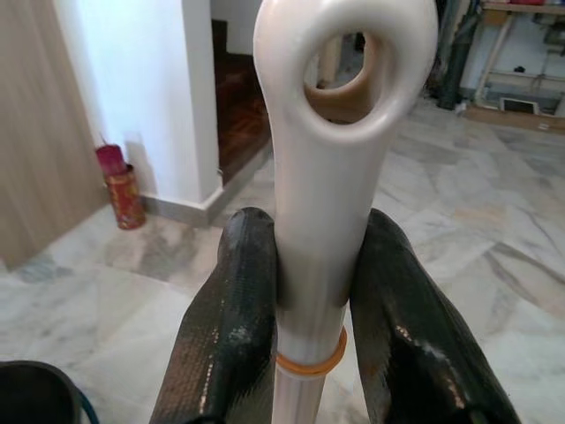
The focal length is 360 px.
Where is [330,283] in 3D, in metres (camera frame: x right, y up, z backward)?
(0.010, -0.017, -0.084)

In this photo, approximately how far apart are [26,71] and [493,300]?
1.506m

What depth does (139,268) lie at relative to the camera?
3.703ft

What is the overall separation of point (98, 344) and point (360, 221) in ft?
3.383

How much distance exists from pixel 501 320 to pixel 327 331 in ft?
3.767

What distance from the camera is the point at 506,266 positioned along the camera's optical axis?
48.37 inches

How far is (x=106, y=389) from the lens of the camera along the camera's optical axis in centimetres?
84.1

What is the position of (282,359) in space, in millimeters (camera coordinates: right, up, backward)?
(-1, -43, -104)

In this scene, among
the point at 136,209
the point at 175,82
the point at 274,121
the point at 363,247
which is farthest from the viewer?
the point at 136,209

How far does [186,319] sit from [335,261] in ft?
0.108

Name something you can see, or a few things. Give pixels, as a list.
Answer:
- staircase (240, 98)

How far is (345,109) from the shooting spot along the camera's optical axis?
0.214 feet

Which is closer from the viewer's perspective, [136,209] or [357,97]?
[357,97]

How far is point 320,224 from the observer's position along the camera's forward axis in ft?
0.235

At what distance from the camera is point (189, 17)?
95.6cm

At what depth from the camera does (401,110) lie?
0.062 m

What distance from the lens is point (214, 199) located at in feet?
4.356

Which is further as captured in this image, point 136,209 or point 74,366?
point 136,209
